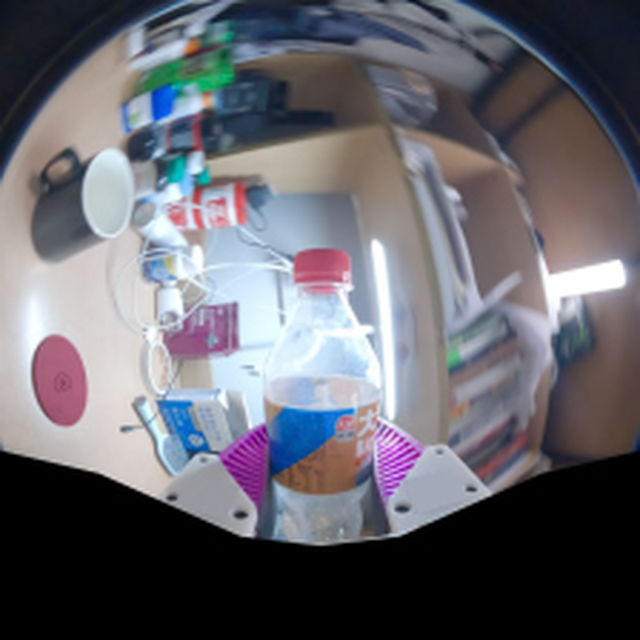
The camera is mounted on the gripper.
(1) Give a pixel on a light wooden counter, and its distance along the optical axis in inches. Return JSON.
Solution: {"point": [318, 167], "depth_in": 19.4}
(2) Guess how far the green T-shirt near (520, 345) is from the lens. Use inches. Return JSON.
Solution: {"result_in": null}
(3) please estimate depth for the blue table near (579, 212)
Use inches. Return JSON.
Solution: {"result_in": null}
